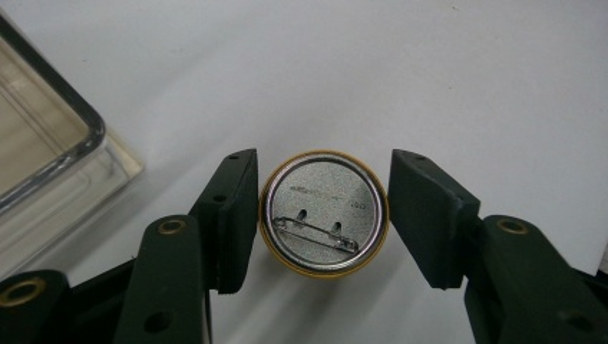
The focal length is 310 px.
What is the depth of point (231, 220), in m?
0.07
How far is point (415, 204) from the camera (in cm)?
9.1
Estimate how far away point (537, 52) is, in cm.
18.3
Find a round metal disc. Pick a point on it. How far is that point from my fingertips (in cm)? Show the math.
Where the fingertips would meet: at (331, 177), depth ≈ 11.2 cm
Round metal disc: at (323, 207), depth ≈ 10.4 cm
Ahead = object depth − fingertip depth = 10.4 − 11.2 = -0.8 cm
Right of the fingertips ≈ -0.3 cm
Down from the fingertips ≈ 1.0 cm
Distance = √(ahead² + right² + down²) = √((-0.8)² + (-0.3)² + 1.0²) = 1.3 cm
